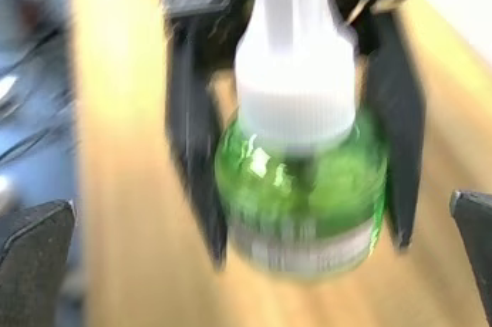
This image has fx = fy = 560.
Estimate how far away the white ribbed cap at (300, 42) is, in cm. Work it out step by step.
Physical size ≈ 2.3 cm
Endpoints: (241, 42), (353, 42)
Apparent size = 353 − 241 = 112 px
Depth = focal length × physical size ÷ apparent size = 560 × 2.3 ÷ 112 = 11.5 cm
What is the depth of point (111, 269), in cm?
32.5
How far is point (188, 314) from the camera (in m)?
0.299
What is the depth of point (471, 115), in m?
0.370
